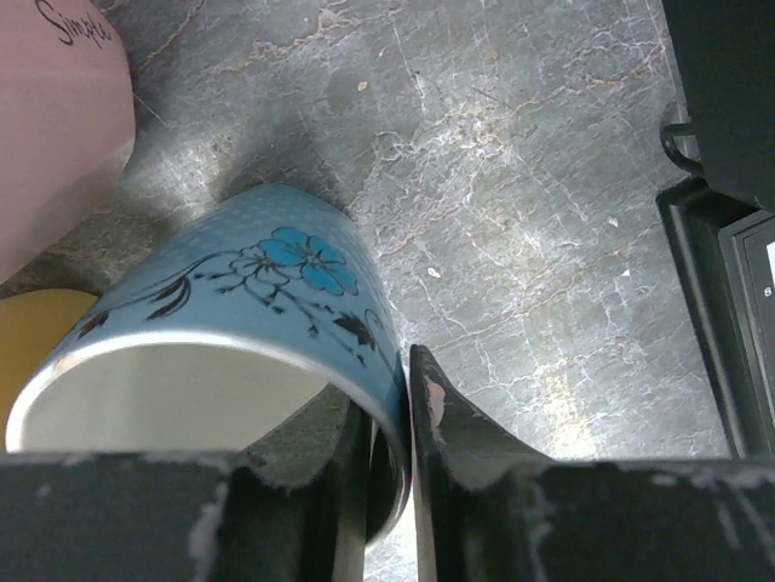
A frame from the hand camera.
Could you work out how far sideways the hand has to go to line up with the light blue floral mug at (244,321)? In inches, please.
Roughly 1.0 in to the left.
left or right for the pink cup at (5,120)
It's left for the pink cup at (5,120).
